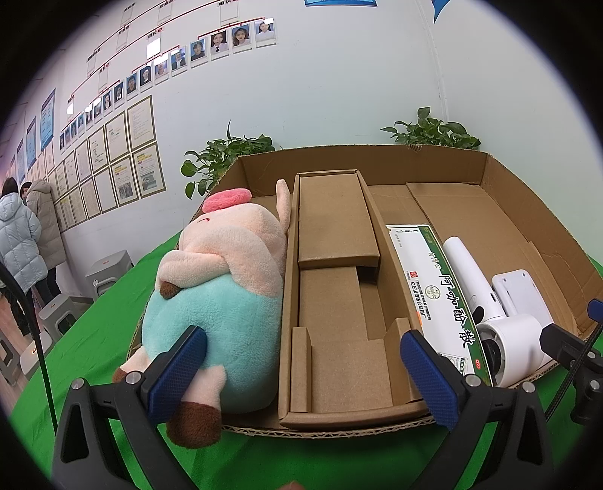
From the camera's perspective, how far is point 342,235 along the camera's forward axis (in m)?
0.210

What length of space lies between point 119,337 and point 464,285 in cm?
41.8

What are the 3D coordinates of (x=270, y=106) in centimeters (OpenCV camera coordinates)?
(-17.0, -78.9, 102.3)

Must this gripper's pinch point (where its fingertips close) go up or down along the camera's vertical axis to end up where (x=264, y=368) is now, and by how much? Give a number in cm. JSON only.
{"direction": "down", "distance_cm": 2.6}

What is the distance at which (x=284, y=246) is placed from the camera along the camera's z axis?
183mm

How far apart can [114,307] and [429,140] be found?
1.178 m

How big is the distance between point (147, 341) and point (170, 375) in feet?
0.158

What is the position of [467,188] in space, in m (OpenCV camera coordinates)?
(0.308, -0.127, 0.335)

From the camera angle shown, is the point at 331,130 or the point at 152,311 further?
the point at 331,130

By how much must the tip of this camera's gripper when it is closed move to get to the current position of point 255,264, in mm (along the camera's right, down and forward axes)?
(-27, -30, 2)

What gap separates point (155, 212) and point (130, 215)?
29.3 centimetres

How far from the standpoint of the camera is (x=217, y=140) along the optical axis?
1.020 meters

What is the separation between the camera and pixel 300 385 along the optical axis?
10.8cm

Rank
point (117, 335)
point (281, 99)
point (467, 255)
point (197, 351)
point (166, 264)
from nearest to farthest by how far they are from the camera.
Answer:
point (197, 351) → point (166, 264) → point (467, 255) → point (117, 335) → point (281, 99)

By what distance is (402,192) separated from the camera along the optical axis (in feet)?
1.136

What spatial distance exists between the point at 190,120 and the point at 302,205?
1.292 m

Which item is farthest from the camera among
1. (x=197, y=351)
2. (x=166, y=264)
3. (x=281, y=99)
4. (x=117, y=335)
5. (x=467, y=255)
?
(x=281, y=99)

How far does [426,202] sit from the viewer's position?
1.039ft

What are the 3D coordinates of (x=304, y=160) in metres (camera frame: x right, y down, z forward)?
(0.004, -0.154, 0.348)

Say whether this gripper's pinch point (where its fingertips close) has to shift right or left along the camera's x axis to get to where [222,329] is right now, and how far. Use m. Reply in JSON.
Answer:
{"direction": "left", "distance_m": 0.041}

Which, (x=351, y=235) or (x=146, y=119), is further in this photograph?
(x=146, y=119)

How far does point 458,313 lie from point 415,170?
287 mm

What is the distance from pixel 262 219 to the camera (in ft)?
0.542

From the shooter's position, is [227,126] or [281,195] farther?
[227,126]

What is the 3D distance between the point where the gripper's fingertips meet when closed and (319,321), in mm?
39

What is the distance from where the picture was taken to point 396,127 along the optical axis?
97.8cm

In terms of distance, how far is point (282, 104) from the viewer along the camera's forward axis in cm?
101.5
